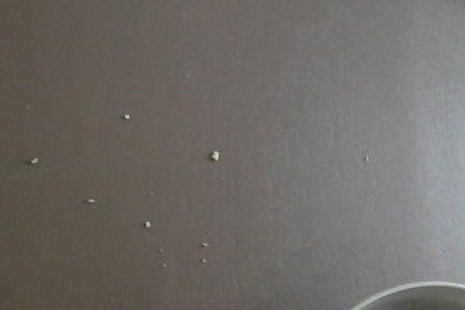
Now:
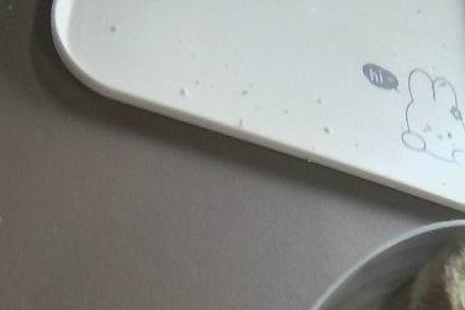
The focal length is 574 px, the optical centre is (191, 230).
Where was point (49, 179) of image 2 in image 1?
out of view
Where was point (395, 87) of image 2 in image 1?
out of view
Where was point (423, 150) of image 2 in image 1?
out of view
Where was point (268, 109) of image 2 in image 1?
out of view
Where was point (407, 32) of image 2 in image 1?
out of view
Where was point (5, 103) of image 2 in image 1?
out of view
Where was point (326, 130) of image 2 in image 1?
out of view
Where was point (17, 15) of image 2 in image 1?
out of view
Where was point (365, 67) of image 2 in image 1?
out of view
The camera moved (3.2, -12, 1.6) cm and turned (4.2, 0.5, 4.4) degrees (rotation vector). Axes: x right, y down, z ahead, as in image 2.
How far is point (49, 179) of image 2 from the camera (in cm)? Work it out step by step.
In image 1: out of view, so can't triangulate
Depth by eye ≈ 25.3 cm
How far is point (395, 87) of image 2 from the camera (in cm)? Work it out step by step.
In image 1: out of view, so can't triangulate
Depth by eye ≈ 36.4 cm
